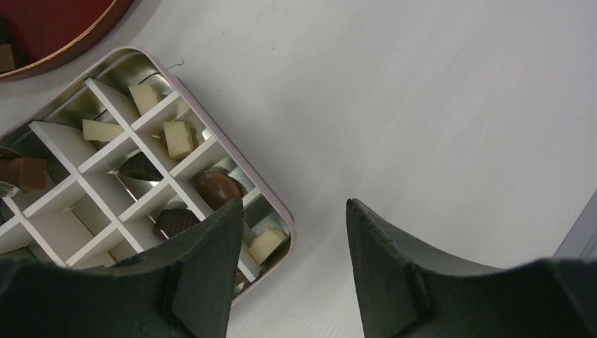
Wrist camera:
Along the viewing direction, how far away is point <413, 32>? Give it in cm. It's roughly 26.6 centimeters from the lens.
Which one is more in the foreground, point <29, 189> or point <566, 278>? Should be point <566, 278>.
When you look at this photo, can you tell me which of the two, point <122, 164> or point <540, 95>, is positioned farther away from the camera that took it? That would be point <540, 95>.
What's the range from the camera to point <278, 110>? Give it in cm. 26.0 centimeters or so.
